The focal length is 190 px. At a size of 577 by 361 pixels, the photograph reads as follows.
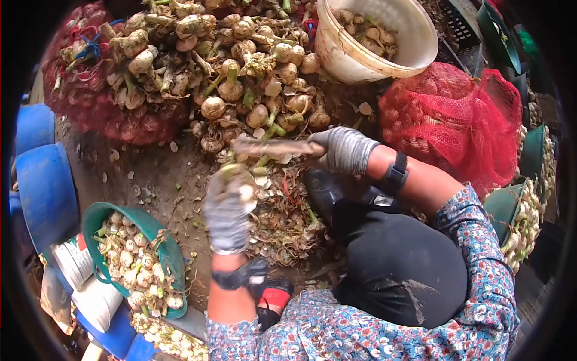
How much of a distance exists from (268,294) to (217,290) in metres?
0.336

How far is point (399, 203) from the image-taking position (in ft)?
0.911

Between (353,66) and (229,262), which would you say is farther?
(353,66)

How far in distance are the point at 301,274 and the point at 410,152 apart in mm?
549

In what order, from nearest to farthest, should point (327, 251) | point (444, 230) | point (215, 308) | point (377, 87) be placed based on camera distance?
point (444, 230)
point (215, 308)
point (377, 87)
point (327, 251)

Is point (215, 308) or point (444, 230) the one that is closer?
point (444, 230)

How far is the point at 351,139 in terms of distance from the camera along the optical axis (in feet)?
0.934

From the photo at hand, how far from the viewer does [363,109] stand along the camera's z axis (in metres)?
0.482

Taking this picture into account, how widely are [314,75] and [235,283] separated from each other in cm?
54.2

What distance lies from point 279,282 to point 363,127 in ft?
1.935

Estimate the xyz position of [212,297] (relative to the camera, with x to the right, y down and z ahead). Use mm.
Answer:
(-134, 197, 255)

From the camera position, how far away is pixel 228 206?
26.1 centimetres

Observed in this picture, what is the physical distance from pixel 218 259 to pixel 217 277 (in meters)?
0.031

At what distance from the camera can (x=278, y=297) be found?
53.7cm

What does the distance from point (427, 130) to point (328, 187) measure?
302 millimetres

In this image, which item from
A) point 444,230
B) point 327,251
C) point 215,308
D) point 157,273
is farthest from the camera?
point 327,251

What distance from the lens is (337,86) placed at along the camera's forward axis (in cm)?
45.1

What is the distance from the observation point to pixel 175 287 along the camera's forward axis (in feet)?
1.311

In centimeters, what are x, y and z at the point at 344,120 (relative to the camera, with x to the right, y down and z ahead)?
(15.7, -18.1, 49.3)

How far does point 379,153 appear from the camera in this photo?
0.273 meters

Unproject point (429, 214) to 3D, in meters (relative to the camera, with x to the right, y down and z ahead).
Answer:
(0.238, 0.052, 0.247)

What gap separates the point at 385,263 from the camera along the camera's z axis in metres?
0.183
